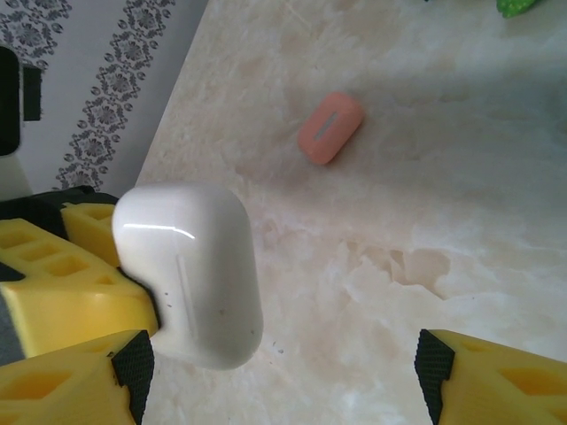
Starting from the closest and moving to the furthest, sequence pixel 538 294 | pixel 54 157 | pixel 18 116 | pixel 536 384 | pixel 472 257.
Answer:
1. pixel 536 384
2. pixel 18 116
3. pixel 538 294
4. pixel 472 257
5. pixel 54 157

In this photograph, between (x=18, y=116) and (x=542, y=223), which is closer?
(x=18, y=116)

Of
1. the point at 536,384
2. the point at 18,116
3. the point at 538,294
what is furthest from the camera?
the point at 538,294

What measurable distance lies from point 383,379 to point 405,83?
21.1 centimetres

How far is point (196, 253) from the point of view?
92 mm

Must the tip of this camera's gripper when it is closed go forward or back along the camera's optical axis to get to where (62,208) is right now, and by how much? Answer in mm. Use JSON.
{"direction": "forward", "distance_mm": 44}

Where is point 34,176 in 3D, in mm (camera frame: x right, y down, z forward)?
(-400, -63, 552)

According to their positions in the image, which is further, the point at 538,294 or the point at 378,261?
the point at 378,261

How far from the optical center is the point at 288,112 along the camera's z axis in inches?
14.00

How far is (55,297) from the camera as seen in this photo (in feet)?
0.305

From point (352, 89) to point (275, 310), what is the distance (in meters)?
0.200

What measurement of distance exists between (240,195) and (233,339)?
27.8cm

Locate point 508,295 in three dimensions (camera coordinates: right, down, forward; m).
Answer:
(0.119, 0.042, 0.182)

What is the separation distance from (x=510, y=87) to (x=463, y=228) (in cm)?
9.1

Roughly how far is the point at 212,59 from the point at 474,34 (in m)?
0.387

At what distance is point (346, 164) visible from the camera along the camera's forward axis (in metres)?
0.283

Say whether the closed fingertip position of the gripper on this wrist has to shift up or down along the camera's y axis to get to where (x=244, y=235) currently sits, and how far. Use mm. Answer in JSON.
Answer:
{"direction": "up", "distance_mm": 30}

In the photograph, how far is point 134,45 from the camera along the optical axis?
0.595 m

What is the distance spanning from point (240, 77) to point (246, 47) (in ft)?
0.152

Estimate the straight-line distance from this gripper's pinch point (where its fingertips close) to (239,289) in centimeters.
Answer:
2.1

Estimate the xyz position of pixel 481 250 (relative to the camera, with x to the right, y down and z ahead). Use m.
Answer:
(0.113, 0.019, 0.197)

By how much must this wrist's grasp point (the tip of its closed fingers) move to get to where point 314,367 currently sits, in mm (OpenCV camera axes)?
(22, 74, 158)

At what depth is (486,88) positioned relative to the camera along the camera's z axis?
0.220 metres

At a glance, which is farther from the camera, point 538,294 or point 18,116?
point 538,294

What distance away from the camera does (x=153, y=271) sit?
0.326ft

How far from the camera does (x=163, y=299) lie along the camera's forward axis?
0.101 metres

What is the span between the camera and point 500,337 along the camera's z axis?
17.9cm
